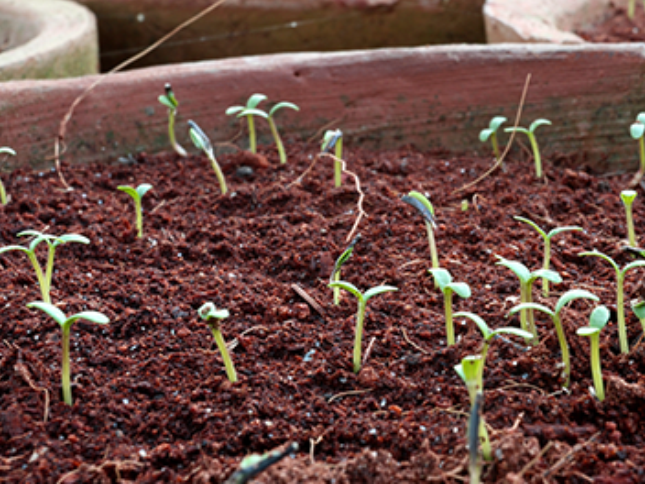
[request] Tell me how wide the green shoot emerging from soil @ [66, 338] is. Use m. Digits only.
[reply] 0.031
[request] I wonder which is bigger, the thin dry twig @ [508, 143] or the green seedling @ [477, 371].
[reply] thin dry twig
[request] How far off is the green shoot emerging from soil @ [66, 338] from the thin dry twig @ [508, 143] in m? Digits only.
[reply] 0.255
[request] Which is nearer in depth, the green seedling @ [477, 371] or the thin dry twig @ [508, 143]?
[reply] green seedling
